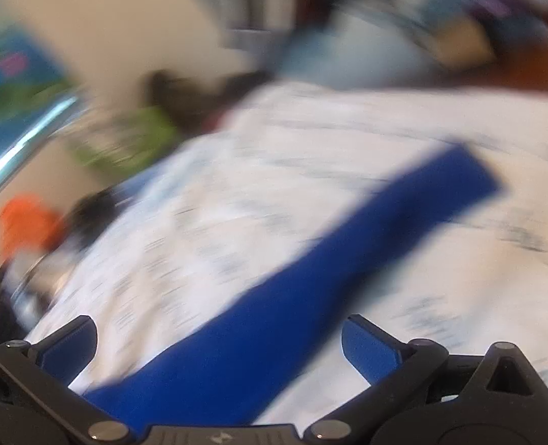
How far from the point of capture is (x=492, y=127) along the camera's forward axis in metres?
0.245

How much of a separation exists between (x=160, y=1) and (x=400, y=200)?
2.516 m

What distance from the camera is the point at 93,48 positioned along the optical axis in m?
2.426

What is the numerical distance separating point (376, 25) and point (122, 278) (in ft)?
4.156

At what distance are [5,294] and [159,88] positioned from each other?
2.063 m

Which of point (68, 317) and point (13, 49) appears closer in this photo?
point (68, 317)

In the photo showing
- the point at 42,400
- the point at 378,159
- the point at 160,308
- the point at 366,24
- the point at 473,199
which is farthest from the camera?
the point at 366,24

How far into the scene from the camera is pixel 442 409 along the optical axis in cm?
6.0

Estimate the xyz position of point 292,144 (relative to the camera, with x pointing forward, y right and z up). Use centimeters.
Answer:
(46.3, 2.3, 9.6)

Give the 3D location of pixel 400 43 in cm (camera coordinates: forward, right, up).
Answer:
(127.1, 49.5, 66.9)

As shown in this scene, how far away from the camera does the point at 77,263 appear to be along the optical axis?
0.790 meters

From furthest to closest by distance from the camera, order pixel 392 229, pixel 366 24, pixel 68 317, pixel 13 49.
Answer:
1. pixel 13 49
2. pixel 366 24
3. pixel 68 317
4. pixel 392 229

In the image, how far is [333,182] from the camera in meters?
0.341

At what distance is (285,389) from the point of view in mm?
206

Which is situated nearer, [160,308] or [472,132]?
[472,132]

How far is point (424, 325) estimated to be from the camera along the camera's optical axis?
0.597 ft

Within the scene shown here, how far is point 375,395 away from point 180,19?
8.614 ft

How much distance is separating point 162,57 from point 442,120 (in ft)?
8.820

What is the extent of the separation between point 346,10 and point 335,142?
3.825ft

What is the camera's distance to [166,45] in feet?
8.017

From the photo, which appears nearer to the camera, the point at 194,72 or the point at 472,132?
the point at 472,132

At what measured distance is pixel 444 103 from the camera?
0.308 metres
